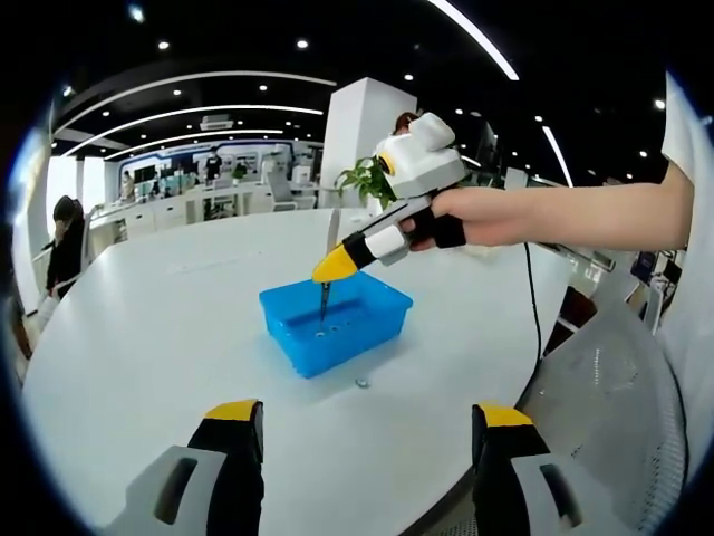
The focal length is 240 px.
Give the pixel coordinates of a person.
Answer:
(65, 240)

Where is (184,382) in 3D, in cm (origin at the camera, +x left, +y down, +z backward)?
(20.7, 10.2, -18.8)

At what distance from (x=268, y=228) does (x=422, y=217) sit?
0.713 meters

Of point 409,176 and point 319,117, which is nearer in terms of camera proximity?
point 409,176

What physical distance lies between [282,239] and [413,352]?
53.2 cm

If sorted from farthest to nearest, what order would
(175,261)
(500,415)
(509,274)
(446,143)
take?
(509,274) → (175,261) → (446,143) → (500,415)

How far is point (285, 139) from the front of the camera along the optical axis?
4163 mm

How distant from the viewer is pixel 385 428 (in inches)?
7.64

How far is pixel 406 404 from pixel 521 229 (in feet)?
0.682

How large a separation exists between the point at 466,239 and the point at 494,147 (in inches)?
77.40

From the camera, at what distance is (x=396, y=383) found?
0.812ft

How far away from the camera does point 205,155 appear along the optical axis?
337.9 cm

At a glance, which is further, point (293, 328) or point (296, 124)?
point (296, 124)

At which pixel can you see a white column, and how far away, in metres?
[359, 134], 2.563 metres

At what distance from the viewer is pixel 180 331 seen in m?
0.255

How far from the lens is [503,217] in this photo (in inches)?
7.22

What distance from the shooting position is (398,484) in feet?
0.468

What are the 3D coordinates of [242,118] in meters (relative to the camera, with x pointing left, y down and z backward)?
(2.685, -3.626, -3.425)

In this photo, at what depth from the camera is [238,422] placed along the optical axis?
77 mm
